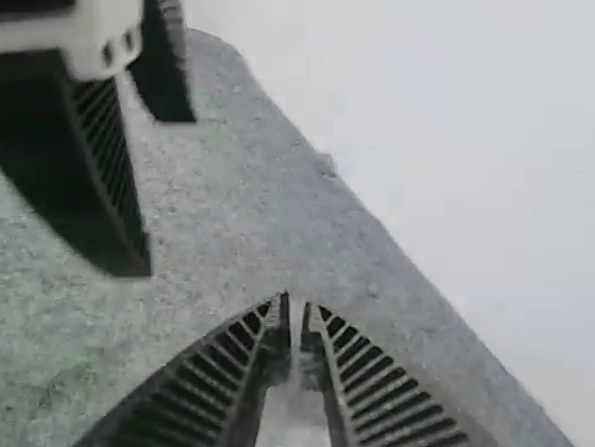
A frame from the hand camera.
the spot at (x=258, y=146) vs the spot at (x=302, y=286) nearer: spot at (x=302, y=286)
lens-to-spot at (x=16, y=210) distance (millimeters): 376
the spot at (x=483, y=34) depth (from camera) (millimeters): 522
